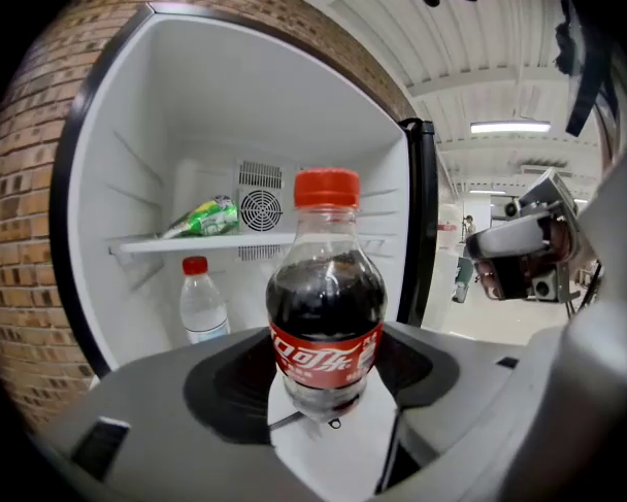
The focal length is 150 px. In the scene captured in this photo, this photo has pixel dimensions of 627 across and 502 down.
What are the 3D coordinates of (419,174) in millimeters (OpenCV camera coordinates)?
(185, -134, 224)

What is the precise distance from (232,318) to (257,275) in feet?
0.324

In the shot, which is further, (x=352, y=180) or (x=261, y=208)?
(x=261, y=208)

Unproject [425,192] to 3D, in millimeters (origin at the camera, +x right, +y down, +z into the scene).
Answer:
(189, -99, 218)

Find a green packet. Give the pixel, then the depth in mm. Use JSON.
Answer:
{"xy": [201, 218], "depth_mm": 145}

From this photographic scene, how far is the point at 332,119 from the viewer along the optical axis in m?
0.199

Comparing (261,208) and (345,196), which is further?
(261,208)

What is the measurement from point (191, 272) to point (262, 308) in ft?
0.615

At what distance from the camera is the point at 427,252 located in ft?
0.761

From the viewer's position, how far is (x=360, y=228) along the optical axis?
0.321 metres

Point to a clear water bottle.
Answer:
(198, 302)

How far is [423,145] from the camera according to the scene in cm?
20.3

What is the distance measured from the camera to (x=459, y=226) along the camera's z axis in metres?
1.087

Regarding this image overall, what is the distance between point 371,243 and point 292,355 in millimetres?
268

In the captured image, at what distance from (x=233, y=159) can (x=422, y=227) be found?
1.170ft

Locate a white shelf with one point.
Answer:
(143, 247)

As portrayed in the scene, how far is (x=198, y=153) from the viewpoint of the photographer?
8.11 inches

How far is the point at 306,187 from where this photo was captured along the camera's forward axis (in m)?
0.079

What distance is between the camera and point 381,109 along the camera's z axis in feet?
0.554

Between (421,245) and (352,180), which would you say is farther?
(421,245)

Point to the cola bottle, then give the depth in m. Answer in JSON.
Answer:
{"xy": [326, 298], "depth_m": 0.070}

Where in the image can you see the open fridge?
[154, 143]
